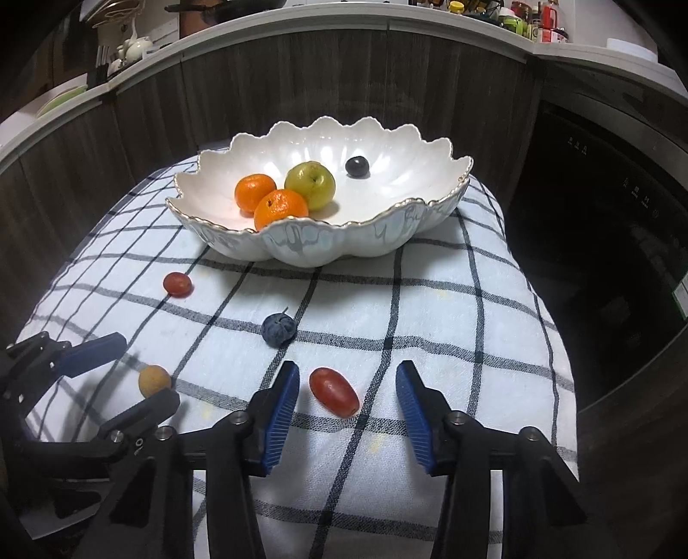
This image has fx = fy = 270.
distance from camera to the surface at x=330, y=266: 8 in.
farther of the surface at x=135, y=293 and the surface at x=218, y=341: The surface at x=135, y=293.
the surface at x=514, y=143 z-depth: 21 in.
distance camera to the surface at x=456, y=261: 8 in.
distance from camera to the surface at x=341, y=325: 7 in.
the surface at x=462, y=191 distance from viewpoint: 6 in.
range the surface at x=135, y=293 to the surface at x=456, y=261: 11 in.
